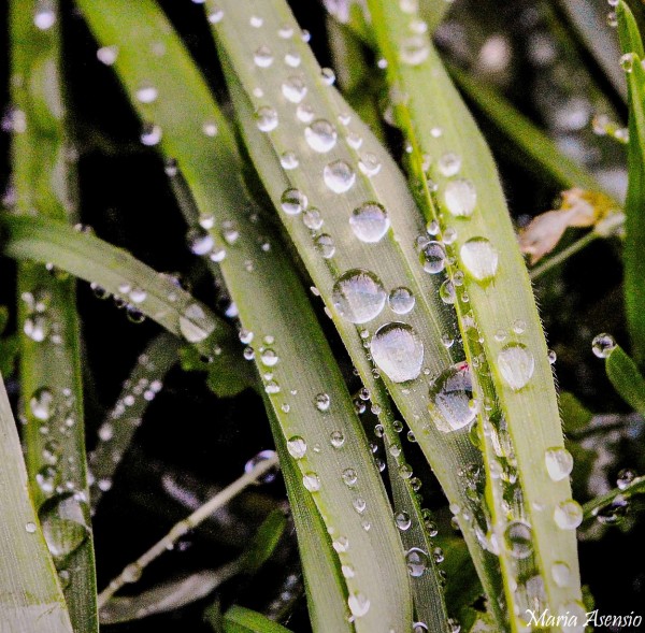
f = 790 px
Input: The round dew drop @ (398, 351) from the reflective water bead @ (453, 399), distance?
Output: 0.004 m.
